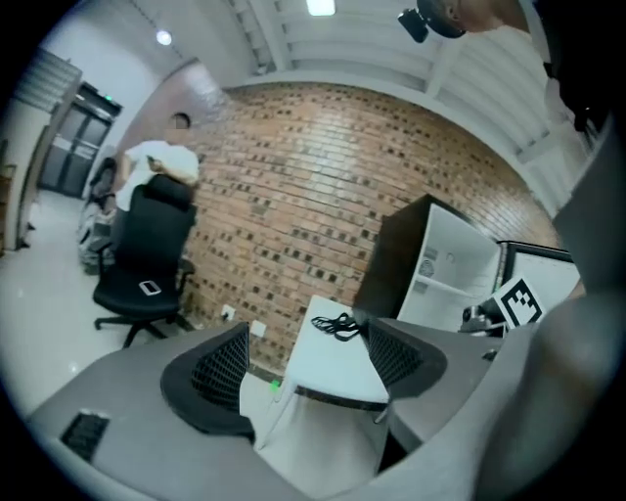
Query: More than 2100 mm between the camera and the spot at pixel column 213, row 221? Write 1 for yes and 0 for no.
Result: 0
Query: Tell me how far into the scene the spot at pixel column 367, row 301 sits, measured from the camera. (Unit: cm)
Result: 54.0
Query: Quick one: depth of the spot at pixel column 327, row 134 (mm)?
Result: 922
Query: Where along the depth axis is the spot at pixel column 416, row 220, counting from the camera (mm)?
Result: 384
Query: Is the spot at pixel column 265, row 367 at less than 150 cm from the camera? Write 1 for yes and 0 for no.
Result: 1
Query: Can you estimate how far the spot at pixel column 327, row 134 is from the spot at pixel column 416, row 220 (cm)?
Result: 94.3
